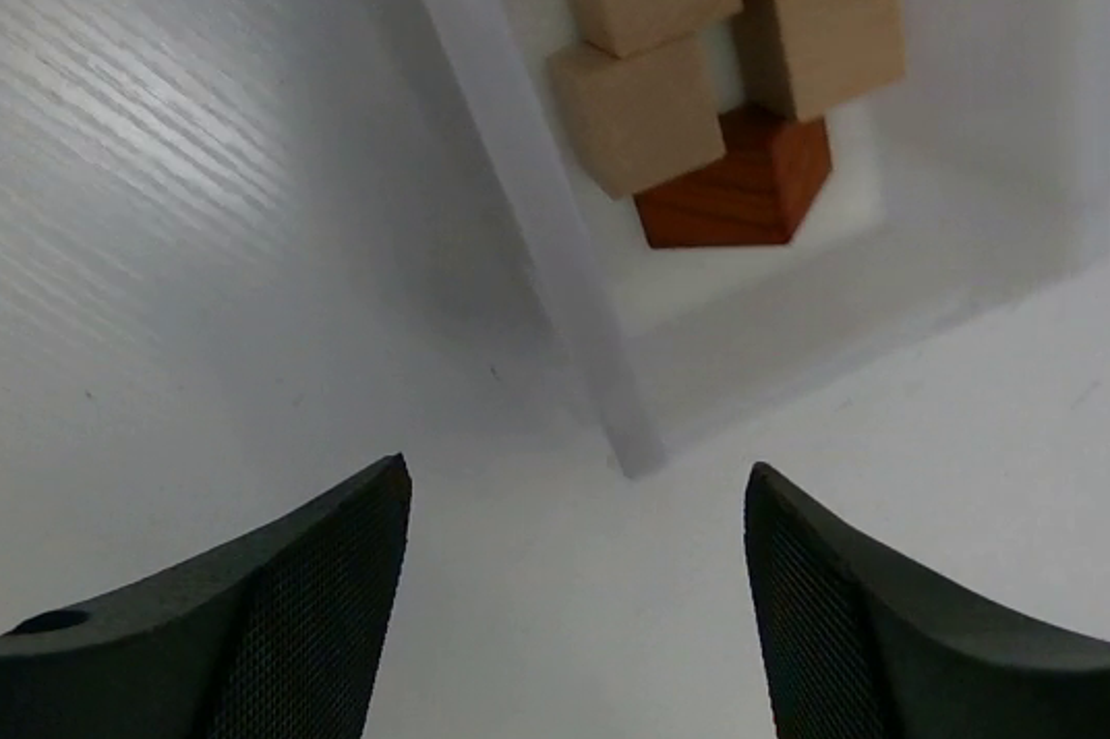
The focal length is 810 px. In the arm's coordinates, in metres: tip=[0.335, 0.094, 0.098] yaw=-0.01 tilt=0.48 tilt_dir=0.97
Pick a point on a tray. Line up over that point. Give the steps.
Tray: pixel (535, 245)
Where the gripper would land: (494, 288)
Gap right in the image ≈ 0.012 m
Gap up in the image ≈ 0.012 m
Image right, in the arm's axes = (cos(yaw), sin(yaw)) = (cos(-0.01), sin(-0.01)) = (1.000, -0.010)
Image up, in the arm's axes = (-sin(yaw), cos(yaw)) = (0.010, 1.000)
Move = gap right · image right + gap up · image up = 0.012 · (1.000, -0.010) + 0.012 · (0.010, 1.000) = (0.012, 0.012) m
New position = tip + move = (0.335, 0.094) + (0.012, 0.012) = (0.347, 0.106) m
Distance to move = √(0.012² + 0.012²) = 0.017 m
Lined up already (within 0.02 m)? 0.017 < 0.02, so yes
